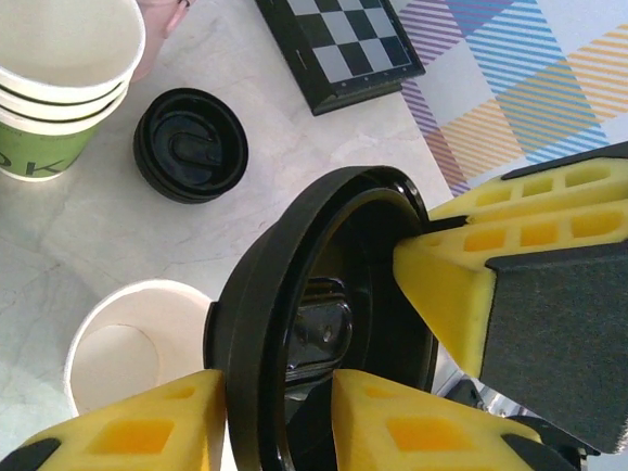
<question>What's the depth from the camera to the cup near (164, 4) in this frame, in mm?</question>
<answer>286</answer>
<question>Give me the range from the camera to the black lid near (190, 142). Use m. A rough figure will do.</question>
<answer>0.35</answer>
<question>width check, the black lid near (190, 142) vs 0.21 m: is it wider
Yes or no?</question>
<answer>No.</answer>
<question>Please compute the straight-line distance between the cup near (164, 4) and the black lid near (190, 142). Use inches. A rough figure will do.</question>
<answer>4</answer>
